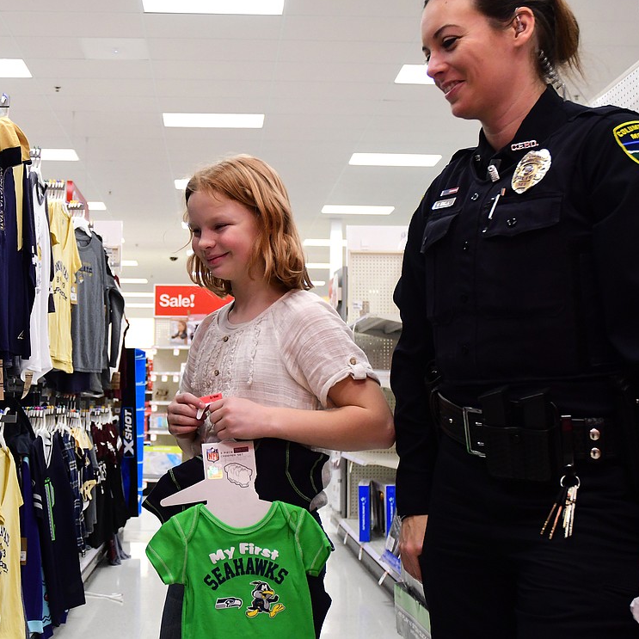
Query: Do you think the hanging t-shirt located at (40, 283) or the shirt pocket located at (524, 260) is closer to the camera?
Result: shirt pocket
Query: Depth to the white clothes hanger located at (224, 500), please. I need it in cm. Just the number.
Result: 164.2
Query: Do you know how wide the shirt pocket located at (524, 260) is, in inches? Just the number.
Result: 5.2
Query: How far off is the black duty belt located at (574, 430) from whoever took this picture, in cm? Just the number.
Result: 140.1
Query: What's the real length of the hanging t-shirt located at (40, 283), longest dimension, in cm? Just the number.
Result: 65.1
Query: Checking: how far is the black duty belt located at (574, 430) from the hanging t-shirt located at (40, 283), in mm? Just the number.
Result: 2110
